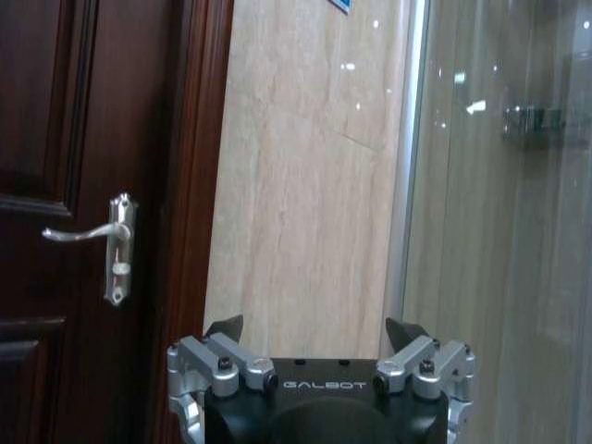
Operator: Point <360, 118> and point <80, 283>: which of them is farther from the lens?
Robot: Point <360, 118> is further.
Operator: Which is at less depth: point <281, 230> or point <383, 129>?
Robot: Point <281, 230> is nearer.
Operator: distance point <377, 228> and point <281, 230>
I need it in cm.
Robot: I get 30.3 cm.
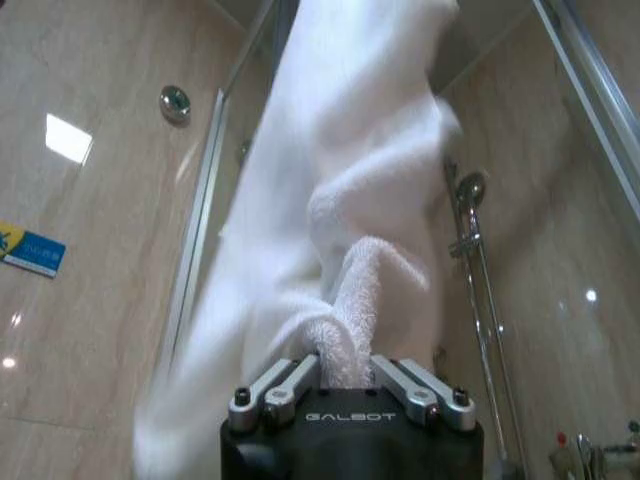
Operator: Which is at less depth: point <192, 109> or point <584, 454>?
Robot: Point <584, 454> is nearer.
Operator: distance point <192, 109> and point <531, 358>
I need it in cm.
Robot: I get 118.3 cm.
